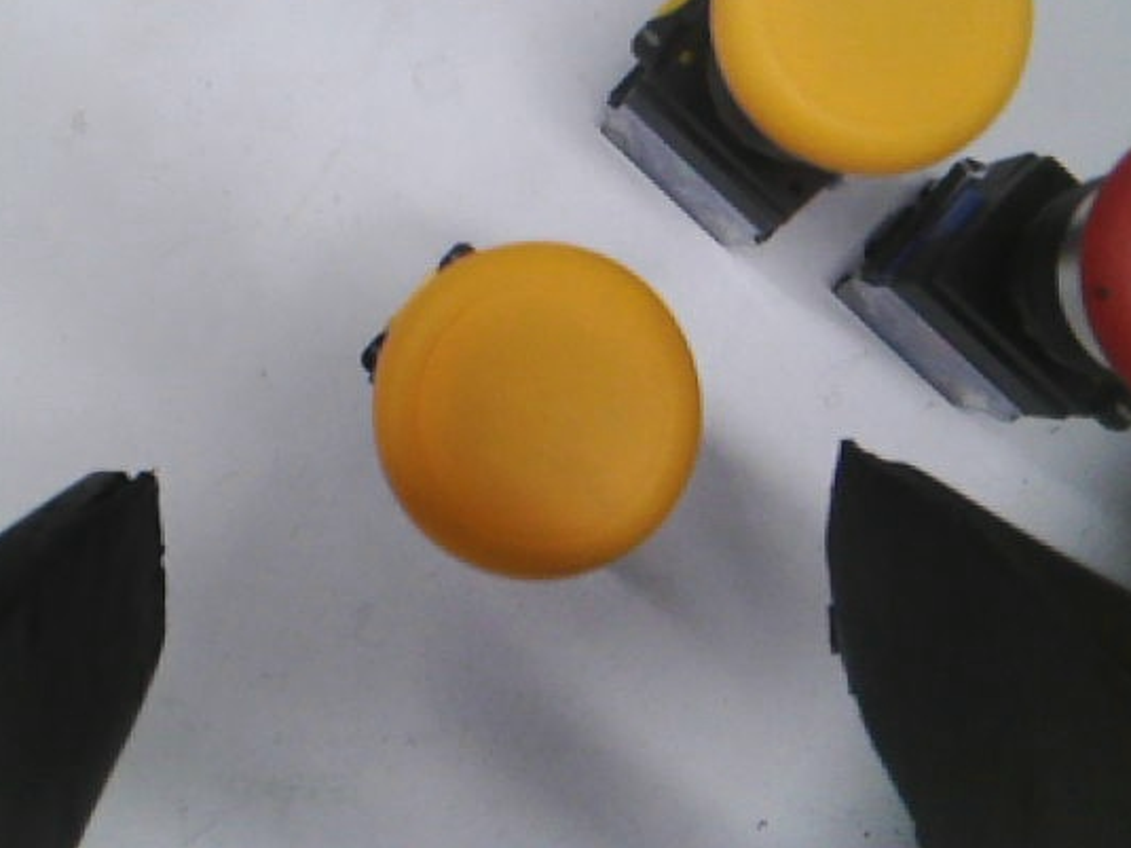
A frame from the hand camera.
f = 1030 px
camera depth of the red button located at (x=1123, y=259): 12 cm
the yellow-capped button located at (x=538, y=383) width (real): 4 cm
